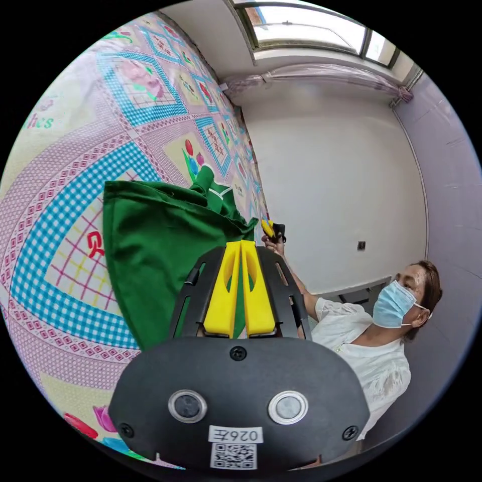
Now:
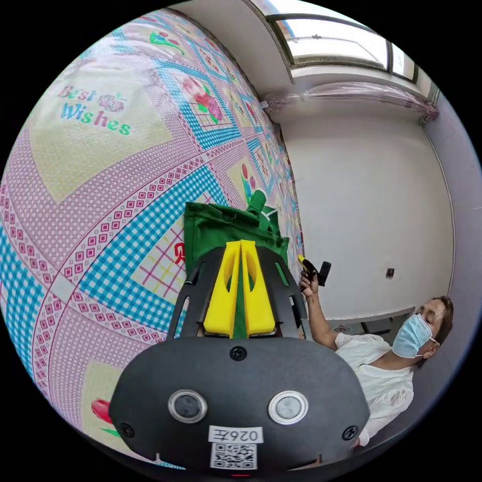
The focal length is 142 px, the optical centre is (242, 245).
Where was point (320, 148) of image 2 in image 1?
[283, 128]
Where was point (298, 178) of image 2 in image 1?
[260, 159]
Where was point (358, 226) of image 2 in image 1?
[325, 202]
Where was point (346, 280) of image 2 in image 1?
[318, 257]
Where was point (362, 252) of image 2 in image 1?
[331, 228]
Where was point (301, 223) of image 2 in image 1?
[266, 203]
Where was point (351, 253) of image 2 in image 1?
[320, 230]
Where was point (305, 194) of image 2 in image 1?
[268, 174]
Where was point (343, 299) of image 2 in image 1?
[316, 275]
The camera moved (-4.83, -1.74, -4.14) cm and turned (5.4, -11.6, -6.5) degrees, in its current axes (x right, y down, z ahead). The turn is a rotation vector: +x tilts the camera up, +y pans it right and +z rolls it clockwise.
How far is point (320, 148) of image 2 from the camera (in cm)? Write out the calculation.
In image 1: (283, 128)
Lens distortion: too large to triangulate
Estimated depth ≈ 123.3 cm
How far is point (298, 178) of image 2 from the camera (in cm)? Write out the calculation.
In image 1: (260, 159)
Lens distortion: too large to triangulate
Estimated depth ≈ 142.5 cm
